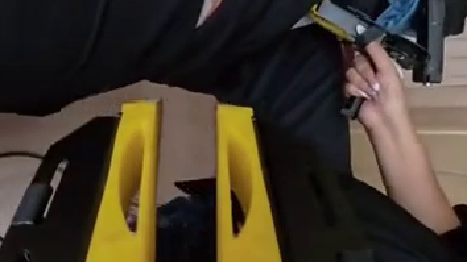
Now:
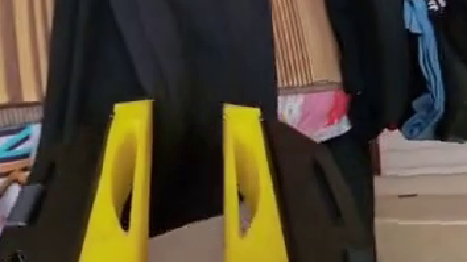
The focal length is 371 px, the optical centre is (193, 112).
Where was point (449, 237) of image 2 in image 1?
[426, 147]
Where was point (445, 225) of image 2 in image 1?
[422, 136]
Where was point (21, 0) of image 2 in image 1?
out of view
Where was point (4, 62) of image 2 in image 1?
out of view
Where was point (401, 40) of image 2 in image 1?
out of view
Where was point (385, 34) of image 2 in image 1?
out of view
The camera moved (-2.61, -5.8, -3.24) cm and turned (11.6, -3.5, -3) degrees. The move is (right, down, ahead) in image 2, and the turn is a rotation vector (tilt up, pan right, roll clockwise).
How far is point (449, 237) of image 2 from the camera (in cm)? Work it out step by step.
Same point in image 1: (426, 147)
Lens distortion: too large to triangulate
Estimated depth: about 139.3 cm
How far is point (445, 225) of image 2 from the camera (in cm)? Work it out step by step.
Same point in image 1: (422, 136)
Lens distortion: too large to triangulate
Estimated depth: about 151.0 cm
